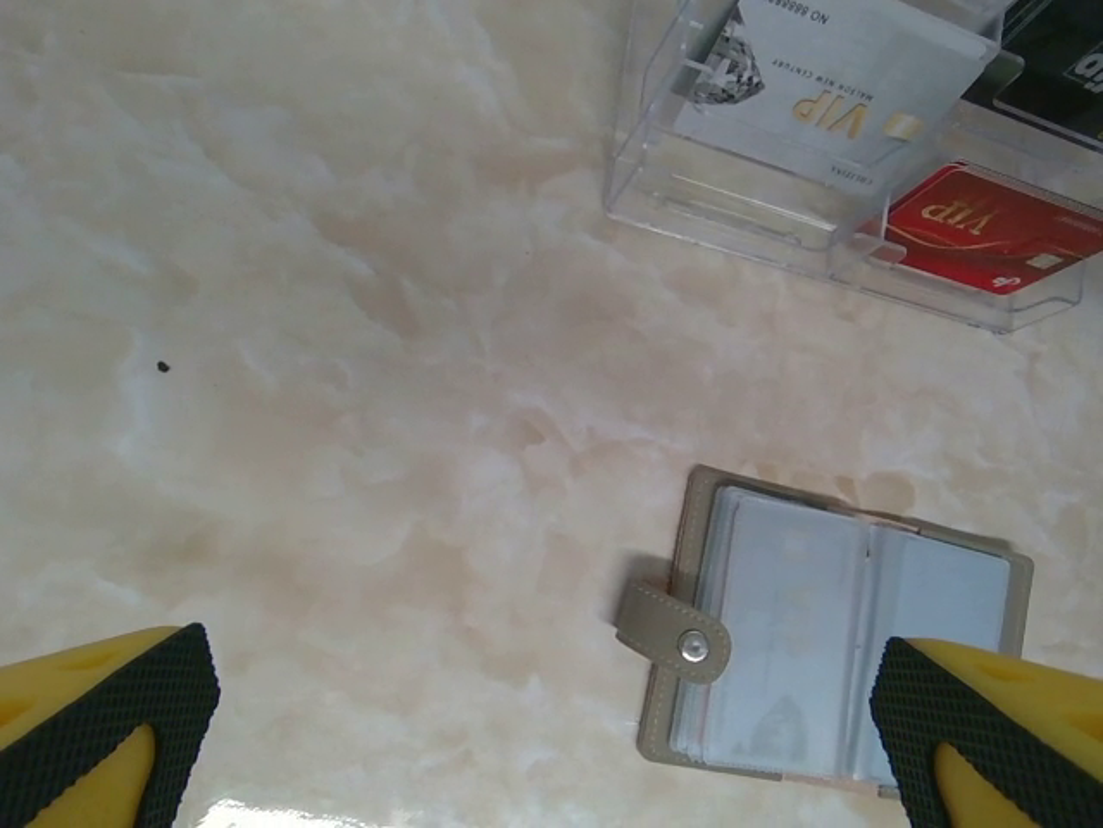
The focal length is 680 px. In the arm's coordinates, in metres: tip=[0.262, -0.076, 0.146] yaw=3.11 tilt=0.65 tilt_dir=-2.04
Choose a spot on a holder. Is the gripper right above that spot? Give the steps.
Holder: pixel (845, 647)
Going straight down, the gripper lands at: (416, 574)
Offset right in the image ≈ 0.159 m
Offset up in the image ≈ -0.029 m
Image right, in the arm's axes = (cos(yaw), sin(yaw)) = (cos(3.11), sin(3.11)) = (-1.000, 0.032)
Image up, in the arm's axes = (-sin(yaw), cos(yaw)) = (-0.032, -1.000)
Move = offset right × image right + offset up × image up = 0.159 × (-1.000, 0.032) + (-0.029) × (-0.032, -1.000) = (-0.158, 0.034) m
Target = tip + move = (0.262, -0.076) + (-0.158, 0.034) = (0.104, -0.042) m
Distance to move = √((-0.158)² + 0.034²) = 0.162 m
Lined up (within 0.02 m)? 0.162 ≥ 0.02, so no
